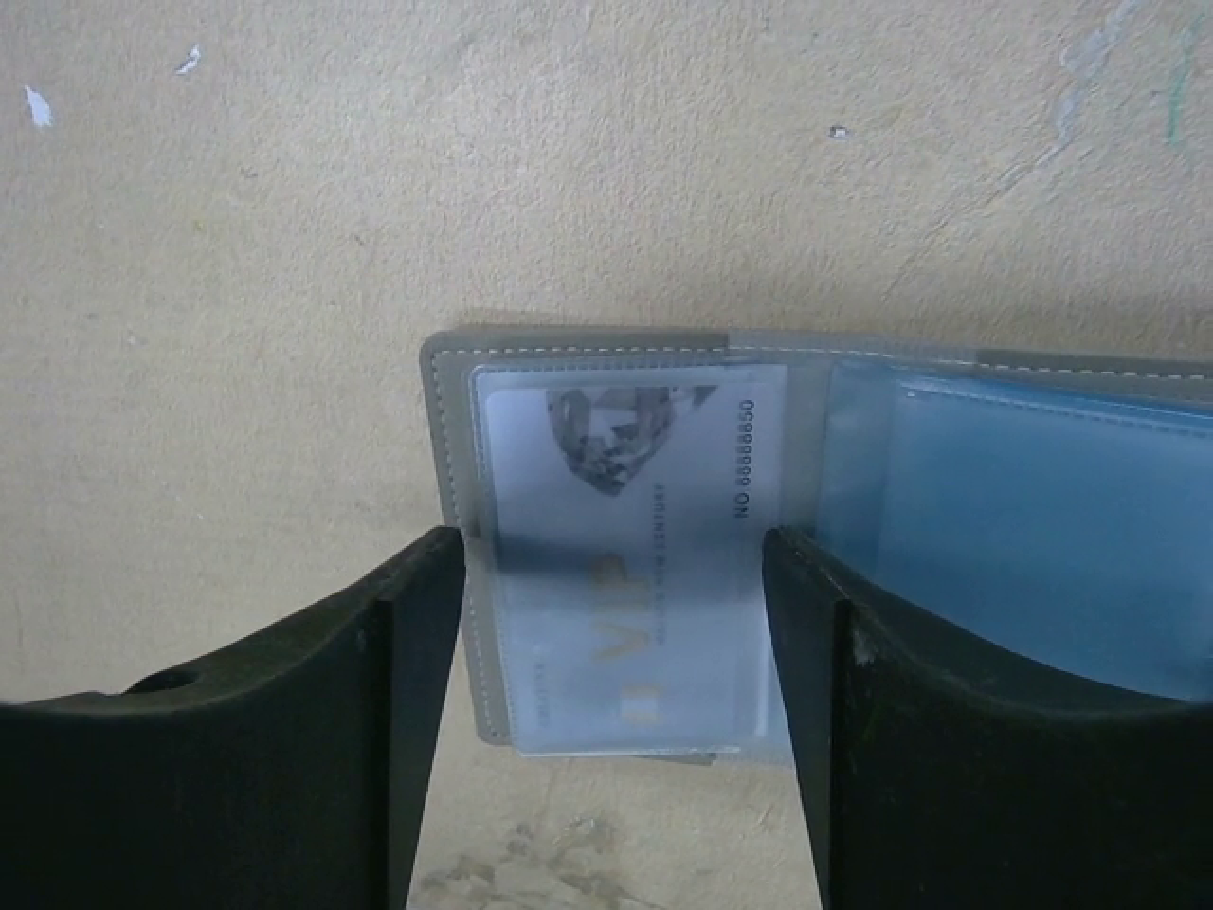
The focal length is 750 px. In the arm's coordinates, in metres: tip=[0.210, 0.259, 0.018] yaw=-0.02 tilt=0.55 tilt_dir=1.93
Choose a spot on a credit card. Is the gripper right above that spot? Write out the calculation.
Credit card: pixel (633, 478)
Where the gripper would land: (614, 541)
Gap right in the picture ~ 0.004 m
Gap up in the picture ~ 0.014 m
Picture right, in the arm's axes = (cos(yaw), sin(yaw)) = (cos(-0.02), sin(-0.02)) = (1.000, -0.020)
Picture up, in the arm's axes = (-sin(yaw), cos(yaw)) = (0.020, 1.000)
Move = gap right * picture right + gap up * picture up = 0.004 * (1.000, -0.020) + 0.014 * (0.020, 1.000) = (0.004, 0.014) m
Goal = tip + move = (0.210, 0.259) + (0.004, 0.014) = (0.214, 0.273) m
Distance to move = sqrt(0.004**2 + 0.014**2) = 0.015 m
Lined up (within 0.02 m)? 0.015 < 0.02, so yes
